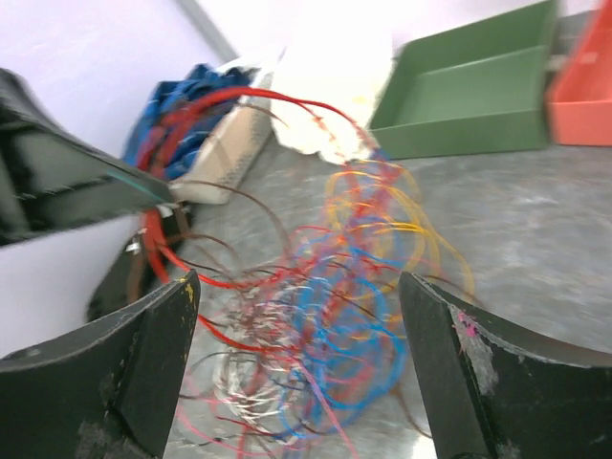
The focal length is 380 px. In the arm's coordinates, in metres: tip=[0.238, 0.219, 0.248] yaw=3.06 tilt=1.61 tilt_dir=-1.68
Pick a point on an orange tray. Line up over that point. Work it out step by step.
Orange tray: at (591, 109)
Spot straight below the gripper: (458, 424)
Error right in the picture ≈ 0.196 m
Error up in the picture ≈ 0.215 m
Picture right, in the arm's axes = (cos(yaw), sin(yaw)) = (cos(3.06), sin(3.06)) = (-0.997, 0.082)
Picture up, in the arm's axes = (-sin(yaw), cos(yaw)) = (-0.082, -0.997)
Move = error right · picture right + error up · picture up = 0.196 · (-0.997, 0.082) + 0.215 · (-0.082, -0.997) = (-0.213, -0.198) m
New position = tip + move = (0.238, 0.219) + (-0.213, -0.198) = (0.025, 0.021) m
Length of the move = √((-0.213)² + (-0.198)²) = 0.291 m
Already lined up (within 0.02 m)? 0.291 ≥ 0.02, so no
